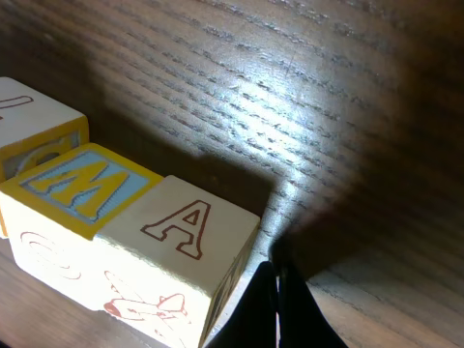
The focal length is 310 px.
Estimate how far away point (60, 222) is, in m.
0.072
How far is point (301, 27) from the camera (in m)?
0.062
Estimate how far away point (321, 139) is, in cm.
7.2
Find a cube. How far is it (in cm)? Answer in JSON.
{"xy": [173, 246], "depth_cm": 7.2}
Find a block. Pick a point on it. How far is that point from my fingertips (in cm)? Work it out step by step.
Where the fingertips would meet: at (271, 287), depth: about 9.5 cm
Block: at (61, 199), depth: about 7.7 cm
Ahead = object depth - fingertip depth = 7.7 - 9.5 = -1.8 cm
Right of the fingertips: about -5.2 cm
Down from the fingertips: about -2.8 cm
Distance = sqrt(ahead^2 + right^2 + down^2) = sqrt((-1.8)^2 + (-5.2)^2 + (-2.8)^2) = 6.2 cm
